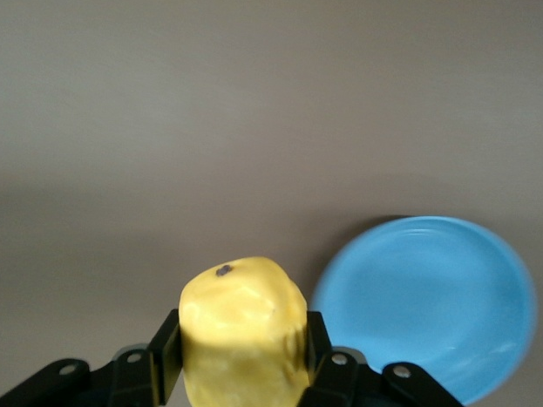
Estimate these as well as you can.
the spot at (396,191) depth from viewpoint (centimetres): 32.4
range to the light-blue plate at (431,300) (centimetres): 33.0
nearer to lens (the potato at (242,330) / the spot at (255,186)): potato at (242,330)
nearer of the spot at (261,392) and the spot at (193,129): spot at (261,392)
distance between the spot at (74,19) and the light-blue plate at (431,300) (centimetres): 43.9
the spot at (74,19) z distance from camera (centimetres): 32.0
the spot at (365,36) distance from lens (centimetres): 30.7
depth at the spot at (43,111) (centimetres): 33.4
